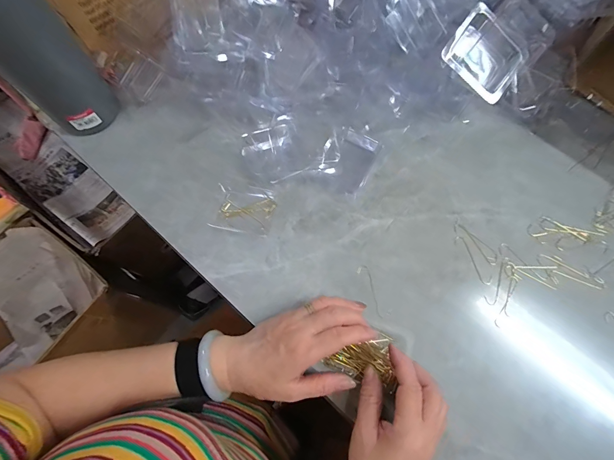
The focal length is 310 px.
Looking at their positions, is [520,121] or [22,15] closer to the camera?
[22,15]

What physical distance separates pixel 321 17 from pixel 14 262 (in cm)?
90.2

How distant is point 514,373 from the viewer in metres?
0.34

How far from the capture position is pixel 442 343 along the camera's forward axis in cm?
34.9

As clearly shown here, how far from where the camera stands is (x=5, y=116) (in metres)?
0.88

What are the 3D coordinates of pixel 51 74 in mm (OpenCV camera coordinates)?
(-358, -217, 440)

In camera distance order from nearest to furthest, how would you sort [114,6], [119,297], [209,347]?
1. [209,347]
2. [114,6]
3. [119,297]

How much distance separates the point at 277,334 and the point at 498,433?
24.8cm

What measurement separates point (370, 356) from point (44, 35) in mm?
544

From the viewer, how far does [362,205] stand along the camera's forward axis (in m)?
0.40

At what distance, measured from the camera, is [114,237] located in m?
0.74

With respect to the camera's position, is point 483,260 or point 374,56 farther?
point 374,56

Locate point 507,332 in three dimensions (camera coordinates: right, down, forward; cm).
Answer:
(22.6, 11.6, 35.3)

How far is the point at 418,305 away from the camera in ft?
1.19

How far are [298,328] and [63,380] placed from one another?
217mm

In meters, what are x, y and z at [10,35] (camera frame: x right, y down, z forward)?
(-0.341, -0.224, 0.361)

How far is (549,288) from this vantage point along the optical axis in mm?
373

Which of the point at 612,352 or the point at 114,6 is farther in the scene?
the point at 114,6

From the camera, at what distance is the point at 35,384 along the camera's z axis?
10.96 inches

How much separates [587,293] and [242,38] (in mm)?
525

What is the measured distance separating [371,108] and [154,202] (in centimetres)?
31.8

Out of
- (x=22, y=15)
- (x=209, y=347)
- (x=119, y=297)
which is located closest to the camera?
(x=209, y=347)

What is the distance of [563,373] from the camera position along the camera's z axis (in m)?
0.35
